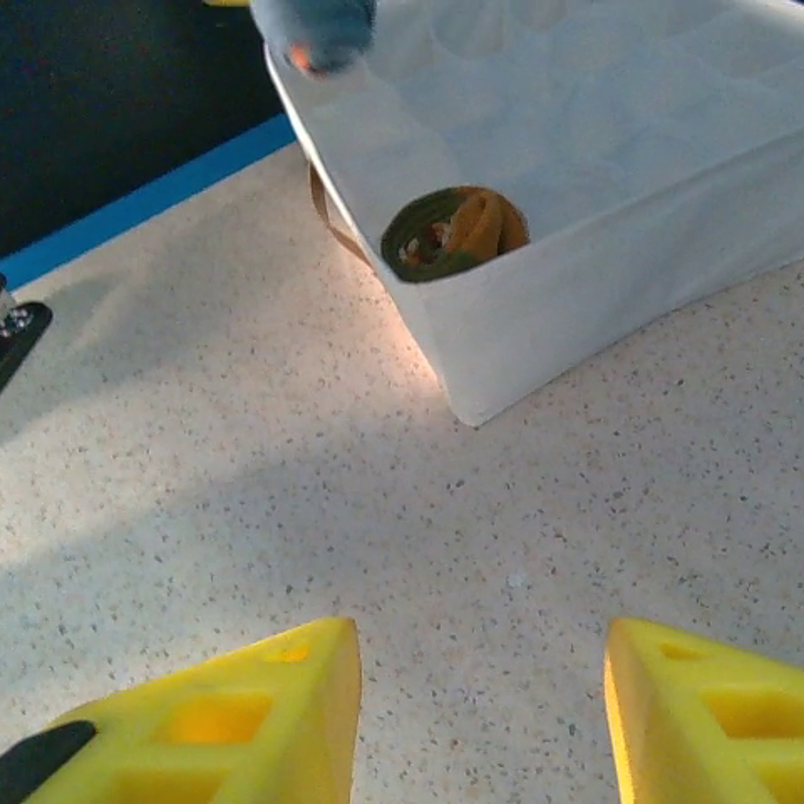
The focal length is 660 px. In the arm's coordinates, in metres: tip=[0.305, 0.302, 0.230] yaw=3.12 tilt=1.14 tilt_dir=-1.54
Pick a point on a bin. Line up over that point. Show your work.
Bin: at (674, 252)
Going straight down, the gripper lands: below the picture
Gap right in the picture: about 0.091 m
Gap up in the picture: about 0.263 m
Picture right, in the arm's axes = (cos(yaw), sin(yaw)) = (cos(3.12), sin(3.12)) = (-1.000, 0.022)
Picture up, in the arm's axes = (-sin(yaw), cos(yaw)) = (-0.022, -1.000)
Move = gap right * picture right + gap up * picture up = 0.091 * (-1.000, 0.022) + 0.263 * (-0.022, -1.000) = (-0.097, -0.261) m
New position = tip + move = (0.305, 0.302) + (-0.097, -0.261) = (0.208, 0.041) m
Distance to move = sqrt((-0.097)^2 + (-0.261)^2) = 0.278 m
Lined up before the move (within 0.02 m)? 0.278 >= 0.02, so no
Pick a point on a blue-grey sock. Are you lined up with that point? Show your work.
Blue-grey sock: at (312, 27)
Going straight down, the gripper lands: below the picture
Gap right in the picture: about -0.070 m
Gap up in the picture: about 0.257 m
Picture right, in the arm's axes = (cos(yaw), sin(yaw)) = (cos(3.12), sin(3.12)) = (-1.000, 0.022)
Picture up, in the arm's axes = (-sin(yaw), cos(yaw)) = (-0.022, -1.000)
Move = gap right * picture right + gap up * picture up = -0.070 * (-1.000, 0.022) + 0.257 * (-0.022, -1.000) = (0.064, -0.259) m
New position = tip + move = (0.305, 0.302) + (0.064, -0.259) = (0.369, 0.043) m
Distance to move = sqrt(0.064^2 + (-0.259)^2) = 0.267 m
Lined up (within 0.02 m)? 0.267 >= 0.02, so no
